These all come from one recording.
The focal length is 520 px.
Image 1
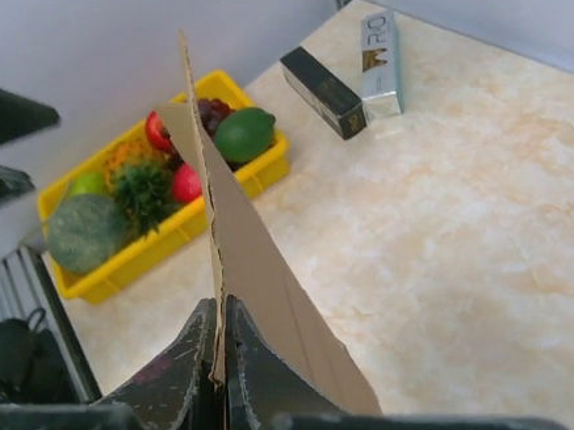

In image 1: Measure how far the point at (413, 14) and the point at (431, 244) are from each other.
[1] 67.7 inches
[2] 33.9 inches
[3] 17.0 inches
3
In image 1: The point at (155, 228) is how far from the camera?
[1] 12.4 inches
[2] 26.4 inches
2
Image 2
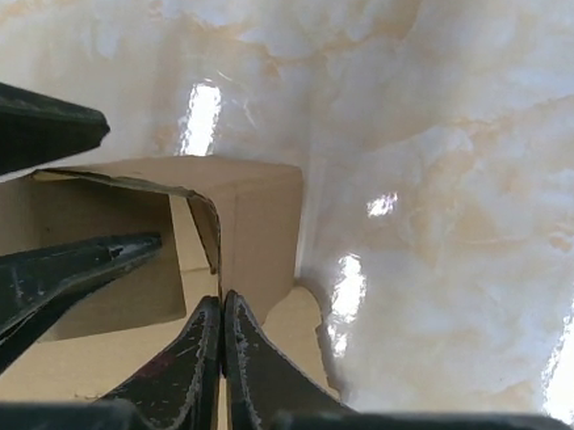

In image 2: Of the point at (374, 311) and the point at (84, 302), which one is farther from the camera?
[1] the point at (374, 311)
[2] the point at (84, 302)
1
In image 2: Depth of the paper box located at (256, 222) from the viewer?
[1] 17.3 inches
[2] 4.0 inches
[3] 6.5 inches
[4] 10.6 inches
3
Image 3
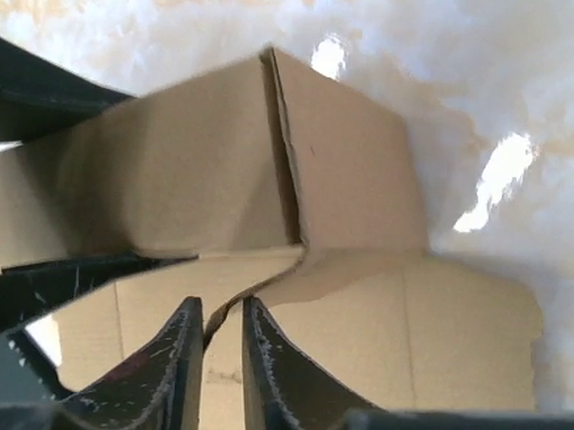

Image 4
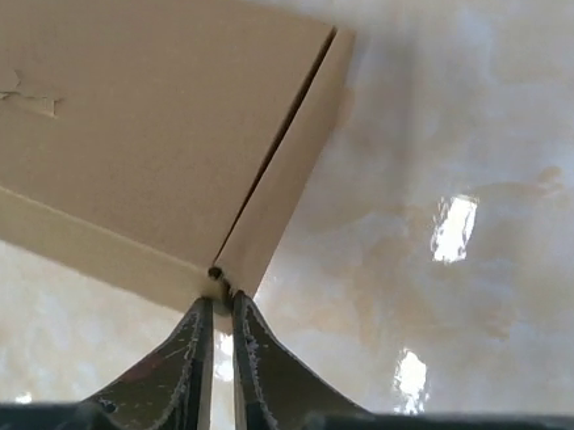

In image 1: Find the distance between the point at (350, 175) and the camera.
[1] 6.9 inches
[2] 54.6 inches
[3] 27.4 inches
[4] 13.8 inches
3
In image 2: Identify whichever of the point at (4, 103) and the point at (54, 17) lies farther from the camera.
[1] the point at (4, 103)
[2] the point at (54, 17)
2
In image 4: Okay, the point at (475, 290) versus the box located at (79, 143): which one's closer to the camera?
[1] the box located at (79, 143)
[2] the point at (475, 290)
1
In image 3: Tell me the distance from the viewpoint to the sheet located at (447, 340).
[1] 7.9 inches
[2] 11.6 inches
1
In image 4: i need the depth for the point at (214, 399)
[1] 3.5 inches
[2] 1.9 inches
1
